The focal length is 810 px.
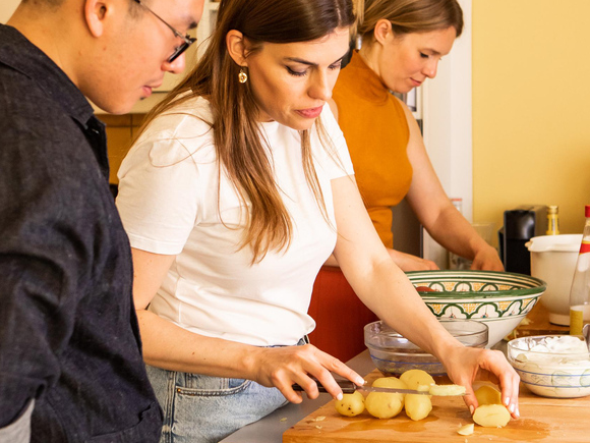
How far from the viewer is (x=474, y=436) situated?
99cm

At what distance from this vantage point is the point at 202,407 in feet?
3.71

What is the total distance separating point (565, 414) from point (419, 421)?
0.19 metres

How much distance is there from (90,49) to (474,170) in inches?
99.0

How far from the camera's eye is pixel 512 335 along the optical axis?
164cm

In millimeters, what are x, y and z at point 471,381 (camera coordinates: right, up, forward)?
(250, -226, 1145)

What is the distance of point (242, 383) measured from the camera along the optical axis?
3.74 feet

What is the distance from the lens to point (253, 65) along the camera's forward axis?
120cm

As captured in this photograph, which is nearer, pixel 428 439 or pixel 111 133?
pixel 428 439

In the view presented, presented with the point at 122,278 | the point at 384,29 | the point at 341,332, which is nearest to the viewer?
the point at 122,278

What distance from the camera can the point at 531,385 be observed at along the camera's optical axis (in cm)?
117

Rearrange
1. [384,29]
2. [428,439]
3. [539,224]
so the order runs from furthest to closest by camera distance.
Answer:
1. [539,224]
2. [384,29]
3. [428,439]

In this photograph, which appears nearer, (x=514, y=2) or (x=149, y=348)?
(x=149, y=348)

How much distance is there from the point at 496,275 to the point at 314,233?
61 centimetres

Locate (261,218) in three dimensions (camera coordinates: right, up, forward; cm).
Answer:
(-5, 0, 115)

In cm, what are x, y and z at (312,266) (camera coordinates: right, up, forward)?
(3, -7, 125)

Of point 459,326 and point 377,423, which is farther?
point 459,326

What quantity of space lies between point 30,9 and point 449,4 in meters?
1.59

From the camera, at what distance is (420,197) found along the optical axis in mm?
2460

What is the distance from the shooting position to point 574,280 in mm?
1568

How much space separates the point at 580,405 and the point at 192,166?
626 mm

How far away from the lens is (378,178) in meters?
2.18

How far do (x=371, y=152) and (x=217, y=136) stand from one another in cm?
106
